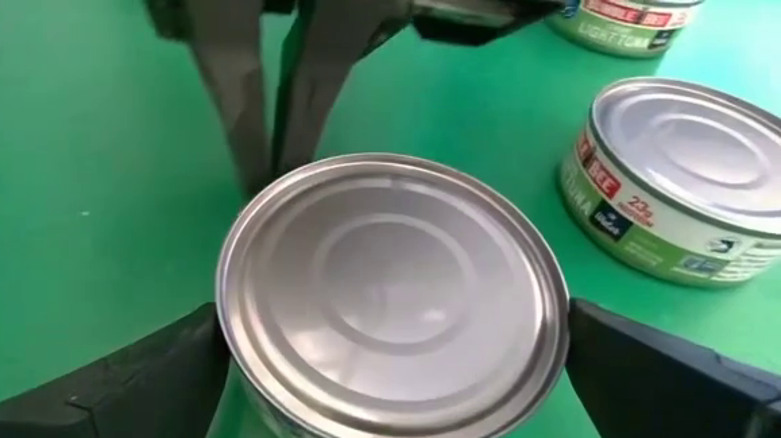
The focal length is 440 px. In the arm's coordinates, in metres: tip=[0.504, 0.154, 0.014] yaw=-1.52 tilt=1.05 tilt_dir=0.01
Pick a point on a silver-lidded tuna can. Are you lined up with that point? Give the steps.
Silver-lidded tuna can: pixel (389, 303)
Spot straight below the gripper: (395, 318)
Offset right in the picture ≈ -0.003 m
Offset up in the picture ≈ -0.002 m
Picture right, in the arm's axes = (cos(yaw), sin(yaw)) = (cos(-1.52), sin(-1.52)) = (0.051, -0.999)
Picture up, in the arm's axes = (-sin(yaw), cos(yaw)) = (0.999, 0.051)
Move = offset right × picture right + offset up × picture up = -0.003 × (0.051, -0.999) + (-0.002) × (0.999, 0.051) = (-0.002, 0.003) m
New position = tip + move = (0.504, 0.154) + (-0.002, 0.003) = (0.502, 0.157) m
Distance to move = √((-0.002)² + 0.003²) = 0.004 m
Lined up (within 0.02 m)? 0.004 < 0.02, so yes
